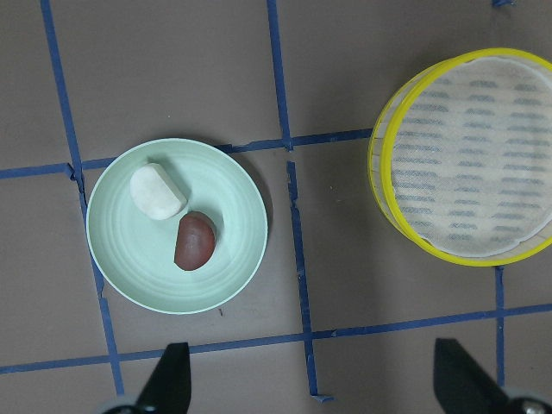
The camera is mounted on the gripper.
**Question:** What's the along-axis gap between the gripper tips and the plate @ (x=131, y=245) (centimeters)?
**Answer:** 30.5 centimeters.

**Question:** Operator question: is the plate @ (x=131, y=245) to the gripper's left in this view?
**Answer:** Yep

